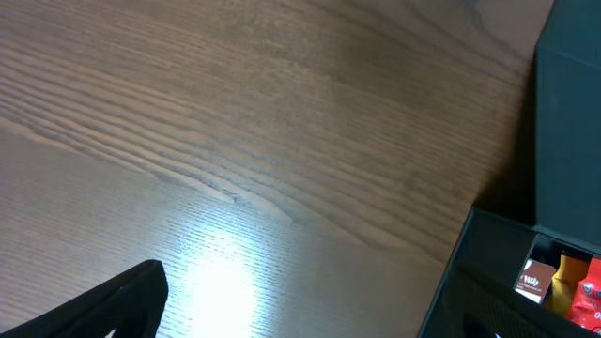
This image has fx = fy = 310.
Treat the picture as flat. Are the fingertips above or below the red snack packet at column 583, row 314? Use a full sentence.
In the picture, the fingertips are above the red snack packet at column 583, row 314.
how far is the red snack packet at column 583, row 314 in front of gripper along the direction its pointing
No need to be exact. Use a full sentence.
Counting only the direction the gripper points, the red snack packet at column 583, row 314 is ahead of the jaw tips by 4 inches.
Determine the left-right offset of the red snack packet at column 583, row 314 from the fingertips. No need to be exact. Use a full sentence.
The horizontal offset in the image from the tool tip to the red snack packet at column 583, row 314 is 9 inches right.
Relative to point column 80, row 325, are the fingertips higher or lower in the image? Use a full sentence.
The fingertips are higher in the image.
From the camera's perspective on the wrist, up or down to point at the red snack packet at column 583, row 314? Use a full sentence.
Aiming the end effector at the red snack packet at column 583, row 314 requires, in the camera image, a move down.
